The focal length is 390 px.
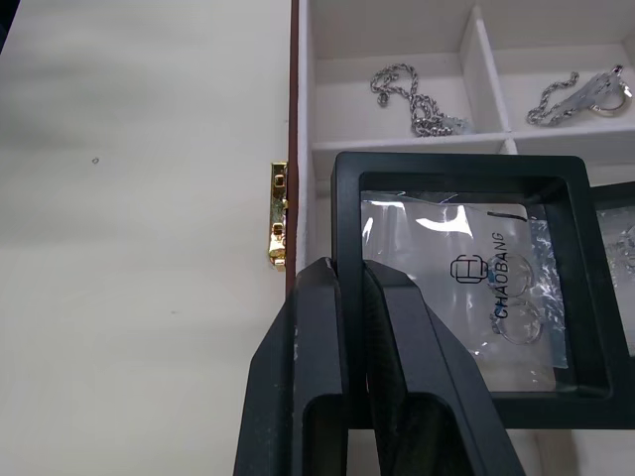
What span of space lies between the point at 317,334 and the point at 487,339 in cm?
5.6

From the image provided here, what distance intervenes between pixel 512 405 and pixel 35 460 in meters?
0.17

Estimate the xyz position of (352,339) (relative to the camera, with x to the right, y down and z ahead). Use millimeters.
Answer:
(8, 23, 86)

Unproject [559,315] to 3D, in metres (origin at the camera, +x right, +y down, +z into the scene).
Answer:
(0.064, 0.021, 0.101)

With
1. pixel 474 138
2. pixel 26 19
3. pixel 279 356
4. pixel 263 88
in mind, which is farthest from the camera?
pixel 26 19

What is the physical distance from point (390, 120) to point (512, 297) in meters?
0.12

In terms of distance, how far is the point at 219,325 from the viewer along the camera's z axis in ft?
0.54

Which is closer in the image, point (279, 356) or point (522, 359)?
point (279, 356)

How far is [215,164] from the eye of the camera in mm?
193

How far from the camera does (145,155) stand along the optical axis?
19.8 centimetres

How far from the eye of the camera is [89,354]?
0.16 meters

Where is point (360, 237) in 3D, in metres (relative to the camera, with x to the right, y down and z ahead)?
(0.011, 0.000, 0.100)

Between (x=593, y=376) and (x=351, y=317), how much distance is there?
61 mm

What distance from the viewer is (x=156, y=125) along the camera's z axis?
204mm

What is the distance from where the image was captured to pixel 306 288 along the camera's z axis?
0.08 meters

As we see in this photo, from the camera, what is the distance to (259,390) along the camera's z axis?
0.204 ft

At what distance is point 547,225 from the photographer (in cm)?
11.0

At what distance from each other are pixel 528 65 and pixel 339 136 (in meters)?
0.10

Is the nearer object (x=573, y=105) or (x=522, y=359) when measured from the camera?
(x=522, y=359)

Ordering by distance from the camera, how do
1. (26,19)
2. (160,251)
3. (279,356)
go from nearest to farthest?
(279,356) → (160,251) → (26,19)

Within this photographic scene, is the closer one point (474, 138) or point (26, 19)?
point (474, 138)

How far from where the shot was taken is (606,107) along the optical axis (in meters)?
0.18

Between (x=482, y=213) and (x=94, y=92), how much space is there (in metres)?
0.21
